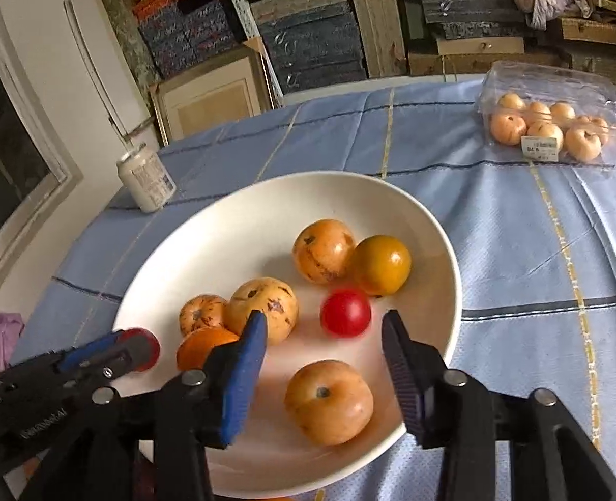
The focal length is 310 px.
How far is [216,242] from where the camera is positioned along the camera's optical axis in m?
0.282

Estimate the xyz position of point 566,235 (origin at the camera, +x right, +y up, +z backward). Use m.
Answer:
(0.199, 0.010, -0.180)

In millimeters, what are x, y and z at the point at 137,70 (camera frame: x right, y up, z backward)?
(-883, 904, -1223)

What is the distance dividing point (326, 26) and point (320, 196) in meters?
1.085

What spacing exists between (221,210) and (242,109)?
1.084m

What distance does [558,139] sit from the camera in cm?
21.9

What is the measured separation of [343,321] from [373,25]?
1197mm

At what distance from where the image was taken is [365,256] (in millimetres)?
184

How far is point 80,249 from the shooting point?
41.7cm

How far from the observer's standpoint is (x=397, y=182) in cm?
28.6

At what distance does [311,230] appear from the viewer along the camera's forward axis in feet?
0.685

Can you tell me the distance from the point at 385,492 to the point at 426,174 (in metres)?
0.264

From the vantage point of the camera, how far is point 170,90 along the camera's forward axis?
48.68 inches

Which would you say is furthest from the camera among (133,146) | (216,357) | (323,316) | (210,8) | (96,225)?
(133,146)

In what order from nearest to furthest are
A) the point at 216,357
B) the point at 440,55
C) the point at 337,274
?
the point at 216,357 < the point at 337,274 < the point at 440,55

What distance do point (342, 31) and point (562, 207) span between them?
1.129m

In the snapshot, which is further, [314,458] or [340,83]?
[340,83]

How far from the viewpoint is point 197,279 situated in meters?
0.266

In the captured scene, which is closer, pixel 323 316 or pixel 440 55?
pixel 323 316

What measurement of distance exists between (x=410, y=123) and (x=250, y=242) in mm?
250

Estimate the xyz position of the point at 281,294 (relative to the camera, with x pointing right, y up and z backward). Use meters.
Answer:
(-0.015, -0.025, -0.181)

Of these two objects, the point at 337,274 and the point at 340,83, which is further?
the point at 340,83

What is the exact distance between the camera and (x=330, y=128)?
411 mm
